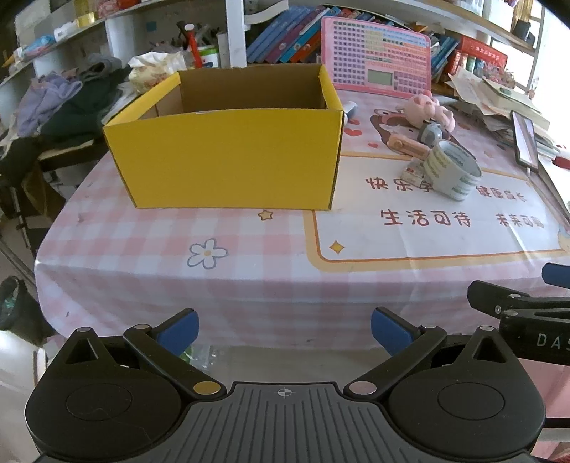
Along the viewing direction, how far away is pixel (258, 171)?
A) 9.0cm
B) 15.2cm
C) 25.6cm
C
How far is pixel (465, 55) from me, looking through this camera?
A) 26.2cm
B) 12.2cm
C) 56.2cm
C
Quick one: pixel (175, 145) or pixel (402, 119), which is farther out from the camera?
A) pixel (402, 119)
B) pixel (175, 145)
A
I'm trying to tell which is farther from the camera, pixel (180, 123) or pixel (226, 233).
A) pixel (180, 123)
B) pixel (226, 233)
B
